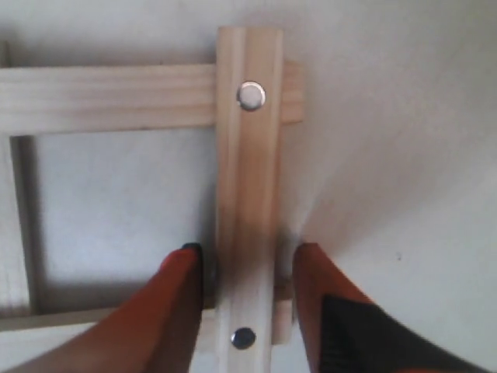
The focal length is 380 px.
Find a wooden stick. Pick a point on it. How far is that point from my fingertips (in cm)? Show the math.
Where the fingertips would meet: at (252, 271), depth ≈ 12.0 cm
Wooden stick: at (43, 100), depth ≈ 9.7 cm
Forward = object depth - fingertip depth = 9.7 - 12.0 = -2.3 cm
Right of the fingertips ≈ -5.3 cm
Down from the fingertips ≈ -4.9 cm
Straight-line distance = sqrt(forward^2 + right^2 + down^2) = sqrt((-2.3)^2 + (-5.3)^2 + (-4.9)^2) = 7.6 cm
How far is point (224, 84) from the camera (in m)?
0.095
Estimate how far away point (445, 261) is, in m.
0.138
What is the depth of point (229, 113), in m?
0.097
